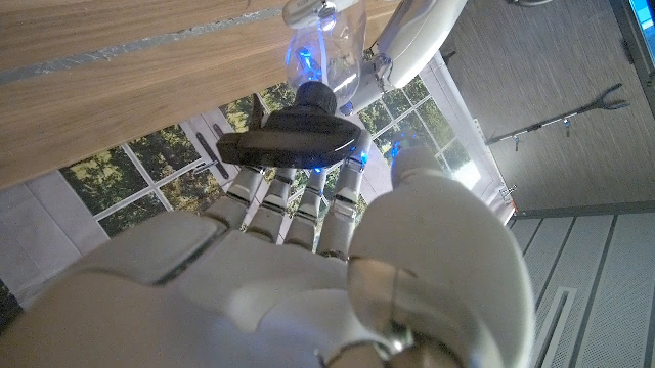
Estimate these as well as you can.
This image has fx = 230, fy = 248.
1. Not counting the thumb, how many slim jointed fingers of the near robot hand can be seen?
Four slim jointed fingers can be seen.
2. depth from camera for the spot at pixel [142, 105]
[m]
0.43 m
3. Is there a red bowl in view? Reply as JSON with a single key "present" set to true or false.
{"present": false}
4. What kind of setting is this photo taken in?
It is an indoor space with a wood-look surface and what look like paned windows with greenery behind them.
